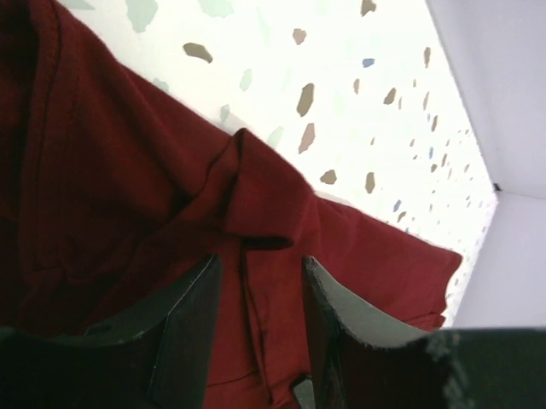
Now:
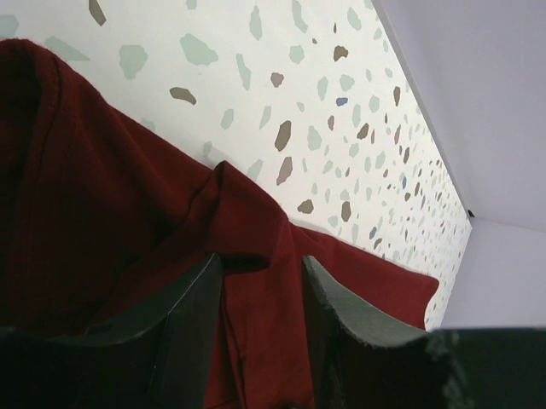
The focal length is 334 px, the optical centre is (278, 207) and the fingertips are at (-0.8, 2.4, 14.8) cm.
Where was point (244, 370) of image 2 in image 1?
[265, 342]
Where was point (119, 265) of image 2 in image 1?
[135, 237]
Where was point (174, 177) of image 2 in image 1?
[190, 143]
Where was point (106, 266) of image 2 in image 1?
[120, 238]
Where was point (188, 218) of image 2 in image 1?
[206, 190]
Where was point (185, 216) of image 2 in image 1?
[202, 187]
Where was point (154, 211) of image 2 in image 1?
[170, 180]
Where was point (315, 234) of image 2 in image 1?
[339, 207]
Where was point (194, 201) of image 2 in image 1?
[212, 171]
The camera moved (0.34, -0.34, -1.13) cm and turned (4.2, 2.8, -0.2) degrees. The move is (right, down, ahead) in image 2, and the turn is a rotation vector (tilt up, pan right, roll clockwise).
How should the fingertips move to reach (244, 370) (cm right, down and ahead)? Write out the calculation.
Match in image 1: (265, 342)
Lens distortion: small
Corrected for the turn = (265, 342) rotated by (-4.2, -2.8, 0.2) degrees = (247, 372)
Parallax in x = 247 − 244 = 3 px, too small to triangulate
Estimated depth ≈ 19.7 cm
Right of the camera = (x − centre x) × depth ÷ focal length = (244 − 278) × 19.7 ÷ 334 = -2.0 cm
Down from the camera = (y − centre y) × depth ÷ focal length = (370 − 207) × 19.7 ÷ 334 = 9.6 cm
Offset = (right, down, depth) − fingertips = (-2.0, 9.6, 19.7) − (-0.8, 2.4, 14.8) = (-1.2, 7.2, 4.9) cm
Between the fingers? no
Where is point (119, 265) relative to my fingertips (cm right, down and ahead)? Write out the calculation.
Match in image 1: (135, 237)
Lens distortion: small
Corrected for the turn = (135, 237) rotated by (-4.2, -2.8, 0.2) degrees = (114, 262)
Parallax in x = 114 − 119 = -5 px, too small to triangulate
Estimated depth ≈ 13.3 cm
Right of the camera = (x − centre x) × depth ÷ focal length = (119 − 278) × 13.3 ÷ 334 = -6.3 cm
Down from the camera = (y − centre y) × depth ÷ focal length = (265 − 207) × 13.3 ÷ 334 = 2.3 cm
Offset = (right, down, depth) − fingertips = (-6.3, 2.3, 13.3) − (-0.8, 2.4, 14.8) = (-5.5, -0.1, -1.5) cm
Between the fingers? no
